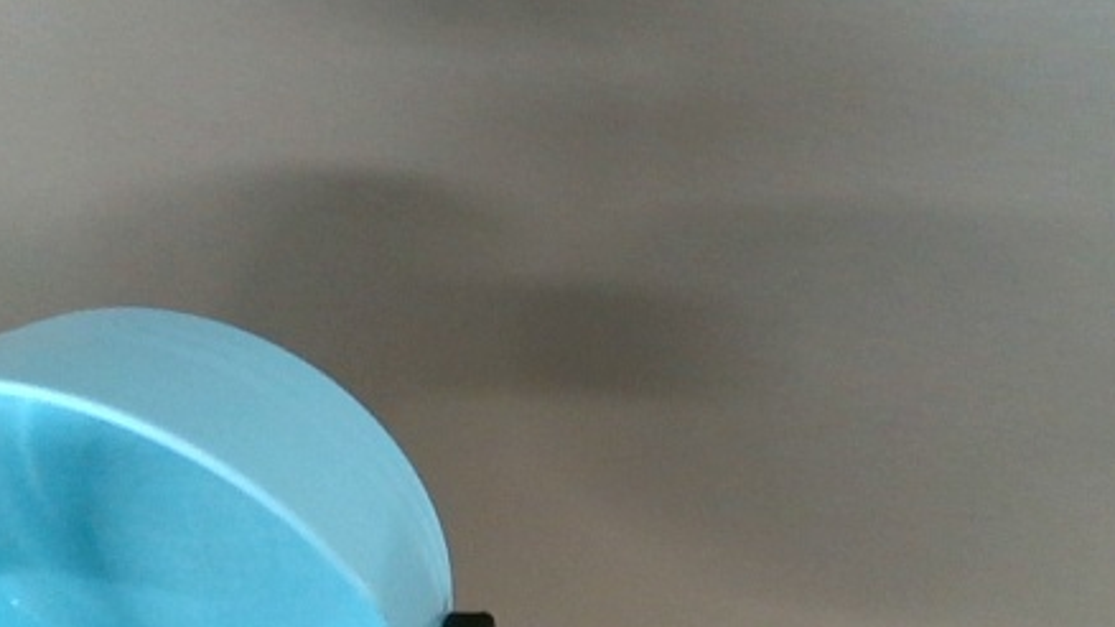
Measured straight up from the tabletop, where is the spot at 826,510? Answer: 0.0 cm
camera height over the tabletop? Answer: 24.9 cm
